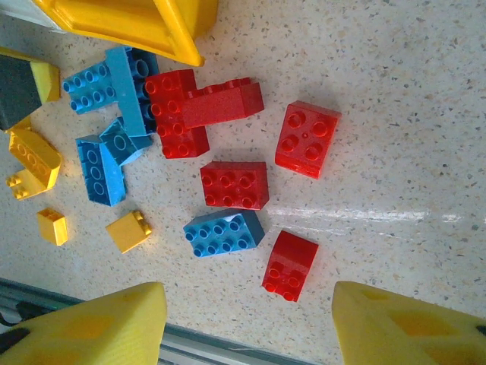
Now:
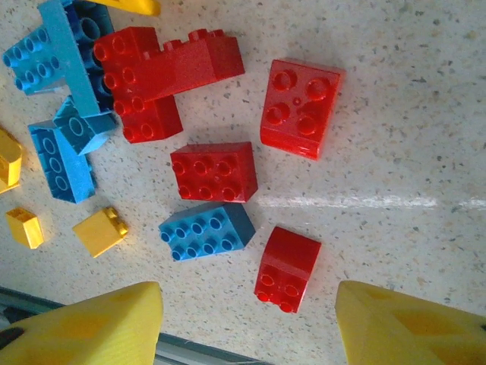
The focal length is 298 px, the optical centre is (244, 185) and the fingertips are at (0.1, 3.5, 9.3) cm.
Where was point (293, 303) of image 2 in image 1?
[294, 292]
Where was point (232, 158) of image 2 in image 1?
[252, 174]
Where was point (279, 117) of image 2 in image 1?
[290, 146]
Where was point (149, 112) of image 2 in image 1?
[185, 135]
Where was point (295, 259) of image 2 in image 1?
[297, 257]
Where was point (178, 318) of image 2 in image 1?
[190, 311]
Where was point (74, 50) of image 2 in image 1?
[130, 85]
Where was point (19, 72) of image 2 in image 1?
[73, 96]
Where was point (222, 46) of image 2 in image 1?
[250, 91]
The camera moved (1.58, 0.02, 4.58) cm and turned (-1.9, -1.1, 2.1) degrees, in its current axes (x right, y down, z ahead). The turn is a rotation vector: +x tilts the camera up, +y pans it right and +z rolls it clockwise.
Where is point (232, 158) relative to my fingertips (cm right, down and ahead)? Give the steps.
Same point in image 1: (252, 174)
Lens distortion: small
Without the rotation = (252, 174) rotated by (1.9, 1.1, -2.1) degrees = (257, 164)
Shift in x = 257 - 232 = 25 px
Pixels from centre = 257 - 244 = 13 px
Depth = (focal length * move right - pixels from centre * move ahead) / shift = (298 * 1.58 - 13 * 4.58) / 25 = (470.84 - 59.54) / 25 = 411.3 / 25 = 16.5 cm
Right of the camera = (x - centre x) * depth / focal length = (232 - 244) * 16.5 / 298 = -0.7 cm
Down from the camera = (y - centre y) * depth / focal length = (158 - 185) * 16.5 / 298 = -1.5 cm
From the fingertips = (right, down, depth) - fingertips = (-0.7, -1.5, 16.5) - (0.1, 3.5, 9.3) = (-0.8, -5.0, 7.2) cm
Between the fingers? no
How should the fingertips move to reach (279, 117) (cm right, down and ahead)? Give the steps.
Same point in image 1: (290, 146)
Lens distortion: small
Without the rotation = (290, 146) rotated by (1.9, 1.1, -2.1) degrees = (294, 134)
Shift in y = 134 - 117 = 17 px
Pixels from centre = 134 - 185 = -51 px
Depth = (focal length * move down - pixels from centre * move ahead) / shift = (298 * 0.02 - (-51) * 4.58) / 17 = (5.96 - (-233.58)) / 17 = 239.54 / 17 = 14.1 cm
Right of the camera = (x - centre x) * depth / focal length = (279 - 244) * 14.1 / 298 = 1.7 cm
Down from the camera = (y - centre y) * depth / focal length = (117 - 185) * 14.1 / 298 = -3.2 cm
From the fingertips = (right, down, depth) - fingertips = (1.7, -3.2, 14.1) - (0.1, 3.5, 9.3) = (1.6, -6.7, 4.8) cm
Between the fingers? no
